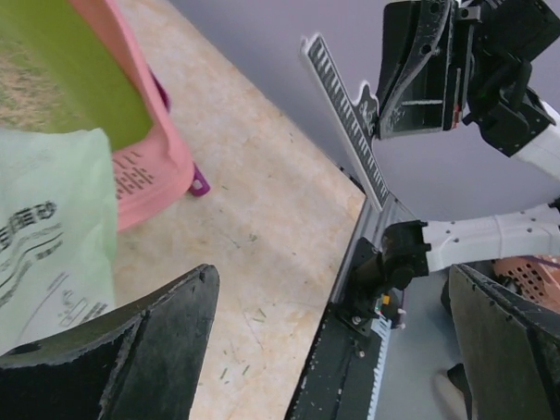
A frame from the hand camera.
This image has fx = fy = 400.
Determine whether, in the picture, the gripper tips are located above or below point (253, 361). In the picture, the gripper tips are above point (253, 361).
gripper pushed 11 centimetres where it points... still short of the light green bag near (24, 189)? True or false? false
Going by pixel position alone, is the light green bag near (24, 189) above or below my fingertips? The light green bag near (24, 189) appears above the fingertips in the picture.
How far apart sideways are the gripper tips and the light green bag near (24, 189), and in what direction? Roughly 7.4 inches to the left.
